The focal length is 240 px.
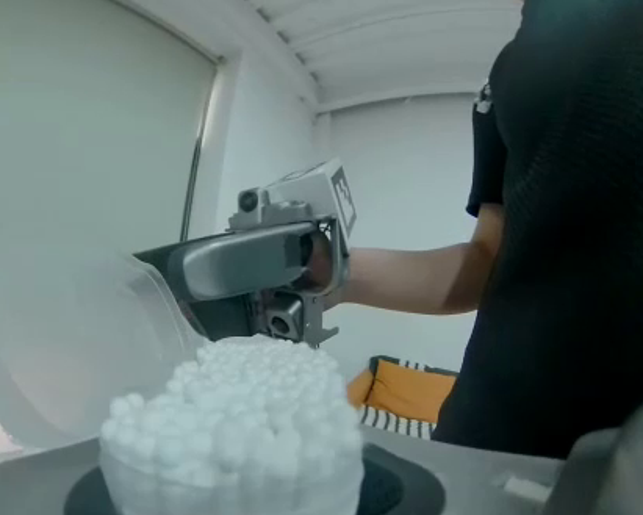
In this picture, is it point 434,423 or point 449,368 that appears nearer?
point 434,423

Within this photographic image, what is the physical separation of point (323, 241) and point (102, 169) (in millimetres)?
1292

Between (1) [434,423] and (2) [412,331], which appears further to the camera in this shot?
(2) [412,331]

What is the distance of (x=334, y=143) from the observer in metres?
2.24

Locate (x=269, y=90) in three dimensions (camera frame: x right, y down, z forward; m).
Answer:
(-0.321, -1.284, 1.635)

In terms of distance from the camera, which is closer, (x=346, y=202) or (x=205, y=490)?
(x=205, y=490)

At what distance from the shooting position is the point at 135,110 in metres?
0.95

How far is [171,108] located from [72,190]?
77.7 centimetres

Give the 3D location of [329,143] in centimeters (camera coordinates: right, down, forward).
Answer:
(10.4, -108.2, 224.0)

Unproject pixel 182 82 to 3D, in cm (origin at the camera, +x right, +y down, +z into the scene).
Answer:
(-79.5, -116.8, 120.2)

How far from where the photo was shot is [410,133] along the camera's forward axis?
2.00m

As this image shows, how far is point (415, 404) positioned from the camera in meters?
1.30

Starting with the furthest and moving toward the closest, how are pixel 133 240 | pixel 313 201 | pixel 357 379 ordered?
pixel 357 379 > pixel 133 240 > pixel 313 201

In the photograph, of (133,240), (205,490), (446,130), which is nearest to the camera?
(205,490)

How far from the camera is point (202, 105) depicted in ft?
4.49

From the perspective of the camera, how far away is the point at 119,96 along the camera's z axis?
85.5 centimetres

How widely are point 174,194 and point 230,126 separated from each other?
1.765 ft

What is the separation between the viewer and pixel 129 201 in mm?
965

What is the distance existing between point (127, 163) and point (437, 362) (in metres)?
2.29

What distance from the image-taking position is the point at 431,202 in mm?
1866

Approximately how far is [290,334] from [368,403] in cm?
155.9

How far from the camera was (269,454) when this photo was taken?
0.160 feet

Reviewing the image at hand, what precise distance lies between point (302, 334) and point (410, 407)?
58.96 inches
